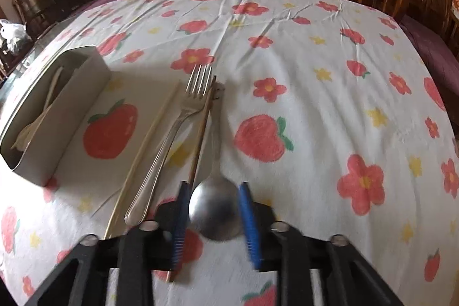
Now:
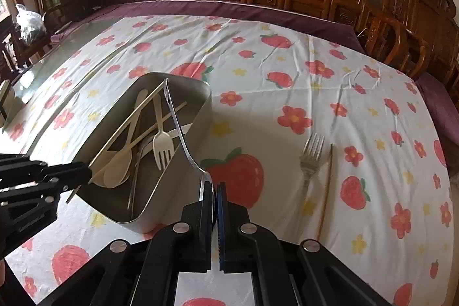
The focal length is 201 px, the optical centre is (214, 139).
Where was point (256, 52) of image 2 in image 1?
[179, 10]
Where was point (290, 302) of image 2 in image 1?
on the gripper
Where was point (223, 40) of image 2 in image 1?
[153, 7]
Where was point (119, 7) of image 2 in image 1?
[93, 3]
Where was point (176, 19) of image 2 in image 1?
[123, 1]
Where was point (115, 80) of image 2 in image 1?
hidden
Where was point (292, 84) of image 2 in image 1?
[206, 28]
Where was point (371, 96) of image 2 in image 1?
[319, 26]
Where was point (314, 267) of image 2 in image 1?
on the gripper
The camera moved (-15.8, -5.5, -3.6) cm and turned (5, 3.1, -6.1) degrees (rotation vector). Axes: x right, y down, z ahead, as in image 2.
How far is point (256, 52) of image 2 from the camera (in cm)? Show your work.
In image 1: (179, 10)
Lens distortion: too large to triangulate
Estimated depth ≈ 40.9 cm
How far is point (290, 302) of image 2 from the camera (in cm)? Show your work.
In image 1: it moves with the camera, so can't triangulate
Estimated depth ≈ 4.0 cm
